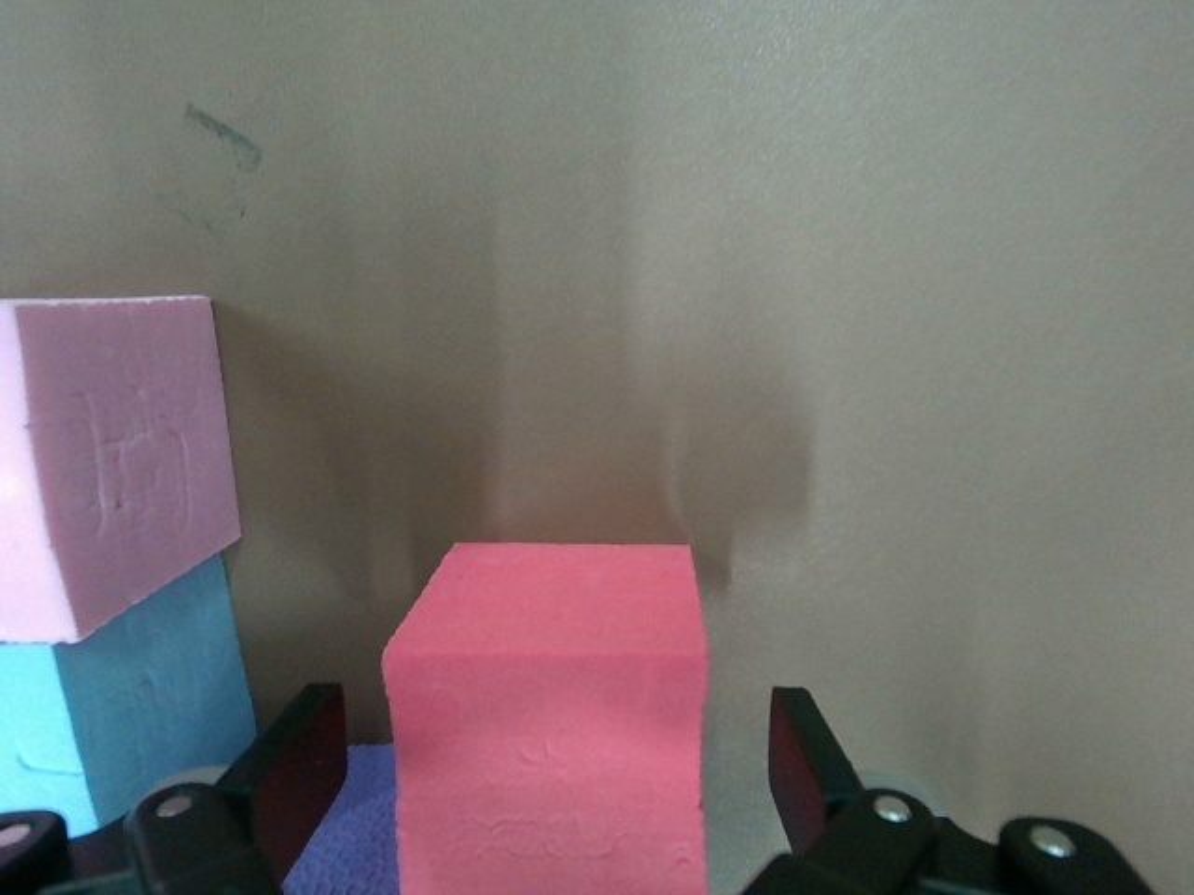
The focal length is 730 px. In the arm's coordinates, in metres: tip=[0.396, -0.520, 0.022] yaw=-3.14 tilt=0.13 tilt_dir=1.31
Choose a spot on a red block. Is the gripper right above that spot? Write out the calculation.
Red block: pixel (551, 716)
Where the gripper would land: (557, 728)
Gap right in the picture: about 0.002 m
Gap up in the picture: about 0.022 m
Picture right, in the arm's axes = (cos(yaw), sin(yaw)) = (cos(-3.14), sin(-3.14)) = (-1.000, -0.002)
Picture up, in the arm's axes = (-sin(yaw), cos(yaw)) = (0.002, -1.000)
Move = gap right * picture right + gap up * picture up = 0.002 * (-1.000, -0.002) + 0.022 * (0.002, -1.000) = (-0.002, -0.022) m
Target = tip + move = (0.396, -0.520) + (-0.002, -0.022) = (0.394, -0.542) m
Length of the move = sqrt((-0.002)^2 + (-0.022)^2) = 0.022 m
Lined up (within 0.02 m)? 0.022 >= 0.02, so no
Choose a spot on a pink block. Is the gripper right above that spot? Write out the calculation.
Pink block: pixel (103, 468)
Where the gripper would land: (557, 728)
Gap right in the picture: about -0.088 m
Gap up in the picture: about 0.064 m
Picture right, in the arm's axes = (cos(yaw), sin(yaw)) = (cos(-3.14), sin(-3.14)) = (-1.000, -0.002)
Picture up, in the arm's axes = (-sin(yaw), cos(yaw)) = (0.002, -1.000)
Move = gap right * picture right + gap up * picture up = -0.088 * (-1.000, -0.002) + 0.064 * (0.002, -1.000) = (0.088, -0.064) m
Target = tip + move = (0.396, -0.520) + (0.088, -0.064) = (0.484, -0.584) m
Length of the move = sqrt(0.088^2 + (-0.064)^2) = 0.109 m
Lined up (within 0.02 m)? 0.109 >= 0.02, so no
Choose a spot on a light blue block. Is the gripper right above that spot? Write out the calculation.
Light blue block: pixel (131, 709)
Where the gripper would land: (557, 728)
Gap right in the picture: about -0.091 m
Gap up in the picture: about 0.010 m
Picture right, in the arm's axes = (cos(yaw), sin(yaw)) = (cos(-3.14), sin(-3.14)) = (-1.000, -0.002)
Picture up, in the arm's axes = (-sin(yaw), cos(yaw)) = (0.002, -1.000)
Move = gap right * picture right + gap up * picture up = -0.091 * (-1.000, -0.002) + 0.010 * (0.002, -1.000) = (0.091, -0.010) m
Target = tip + move = (0.396, -0.520) + (0.091, -0.010) = (0.487, -0.530) m
Length of the move = sqrt(0.091^2 + (-0.010)^2) = 0.092 m
Lined up (within 0.02 m)? 0.092 >= 0.02, so no
